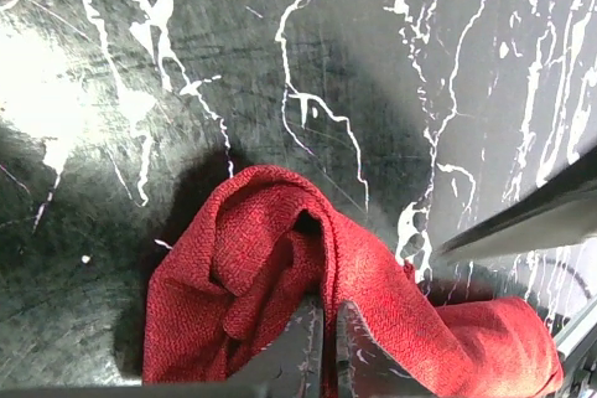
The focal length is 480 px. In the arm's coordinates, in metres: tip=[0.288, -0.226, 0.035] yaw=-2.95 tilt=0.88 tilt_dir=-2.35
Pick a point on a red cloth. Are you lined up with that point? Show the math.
Red cloth: pixel (227, 290)
Where the gripper would land if lowered vertically: (280, 280)
Offset right in the image ≈ -0.028 m
Offset up in the image ≈ 0.012 m (measured parallel to the ground, though from here the point appears below the landing spot)
Image right, in the arm's axes = (cos(yaw), sin(yaw)) = (cos(-2.95), sin(-2.95)) = (-0.982, -0.190)
Image up, in the arm's axes = (-sin(yaw), cos(yaw)) = (0.190, -0.982)
Move = offset right × image right + offset up × image up = -0.028 × (-0.982, -0.190) + 0.012 × (0.190, -0.982) = (0.030, -0.006) m
Target = tip + move = (0.288, -0.226) + (0.030, -0.006) = (0.318, -0.232) m
Distance to move = √(0.030² + (-0.006)²) = 0.031 m
Lined up (within 0.02 m)? 0.031 ≥ 0.02, so no
